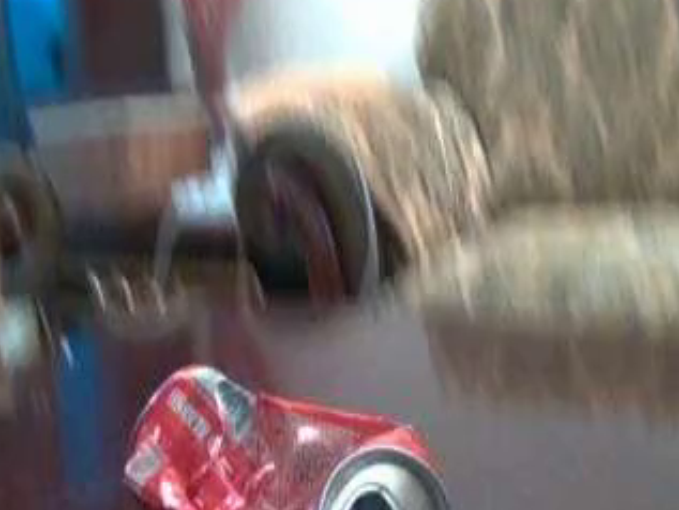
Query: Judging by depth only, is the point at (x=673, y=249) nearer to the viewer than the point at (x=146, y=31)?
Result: Yes
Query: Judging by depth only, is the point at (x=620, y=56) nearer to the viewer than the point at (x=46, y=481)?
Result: No
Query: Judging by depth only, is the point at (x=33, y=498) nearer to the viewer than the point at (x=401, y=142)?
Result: Yes
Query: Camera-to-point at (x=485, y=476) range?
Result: 42.0 cm
